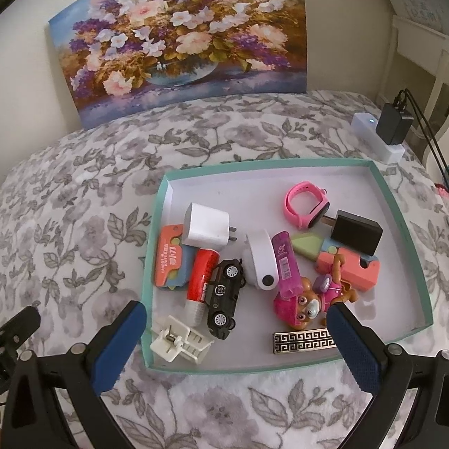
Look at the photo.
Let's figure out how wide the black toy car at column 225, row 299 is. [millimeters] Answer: Somewhere near 29 mm.
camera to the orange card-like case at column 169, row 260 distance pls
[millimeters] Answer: Approximately 214 mm.
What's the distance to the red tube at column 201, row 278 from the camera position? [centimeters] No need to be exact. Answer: Depth: 20 cm.
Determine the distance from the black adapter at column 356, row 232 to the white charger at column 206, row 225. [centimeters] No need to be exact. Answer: Around 15 cm.
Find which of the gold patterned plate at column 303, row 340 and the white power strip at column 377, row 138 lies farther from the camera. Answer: That would be the white power strip.
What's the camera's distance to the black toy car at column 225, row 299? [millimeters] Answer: The camera is 181 mm from the black toy car at column 225, row 299.
